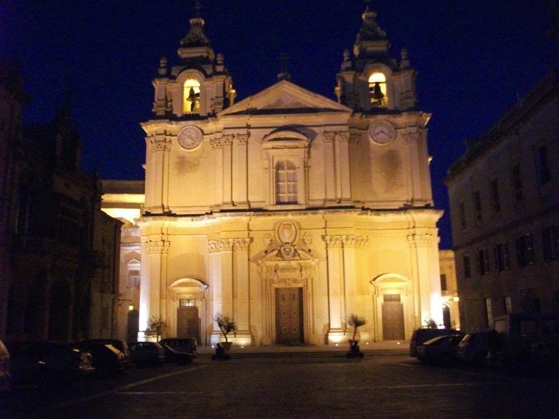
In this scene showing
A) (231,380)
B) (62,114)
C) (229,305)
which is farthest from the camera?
(229,305)

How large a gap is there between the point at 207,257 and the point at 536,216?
748 inches

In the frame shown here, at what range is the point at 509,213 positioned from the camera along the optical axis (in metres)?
29.6

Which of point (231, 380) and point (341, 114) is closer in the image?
point (231, 380)

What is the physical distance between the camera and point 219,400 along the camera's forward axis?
39.9 feet

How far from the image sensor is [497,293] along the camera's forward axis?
102ft

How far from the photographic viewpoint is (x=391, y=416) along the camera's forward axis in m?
9.66

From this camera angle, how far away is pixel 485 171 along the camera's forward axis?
32.8 m

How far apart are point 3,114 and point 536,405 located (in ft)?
69.3

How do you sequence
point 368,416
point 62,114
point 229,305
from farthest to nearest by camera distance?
1. point 229,305
2. point 62,114
3. point 368,416

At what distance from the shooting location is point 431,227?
118ft

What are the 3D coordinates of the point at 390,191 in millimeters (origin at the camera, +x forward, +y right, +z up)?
(36875, 6979, 1154)

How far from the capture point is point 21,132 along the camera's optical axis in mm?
24156

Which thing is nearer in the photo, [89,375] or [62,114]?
[89,375]

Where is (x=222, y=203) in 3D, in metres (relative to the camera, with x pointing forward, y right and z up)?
(35.94, -3.52, 0.37)

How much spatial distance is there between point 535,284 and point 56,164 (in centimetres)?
2239

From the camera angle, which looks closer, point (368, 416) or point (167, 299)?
point (368, 416)

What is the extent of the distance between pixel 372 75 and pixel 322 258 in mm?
13050

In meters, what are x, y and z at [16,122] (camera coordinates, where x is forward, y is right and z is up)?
(23.78, -10.69, 3.53)

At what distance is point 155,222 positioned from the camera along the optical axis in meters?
36.4

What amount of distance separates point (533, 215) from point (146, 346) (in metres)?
18.0

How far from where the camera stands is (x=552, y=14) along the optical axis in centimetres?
2339

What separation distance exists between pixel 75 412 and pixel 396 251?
27806 millimetres
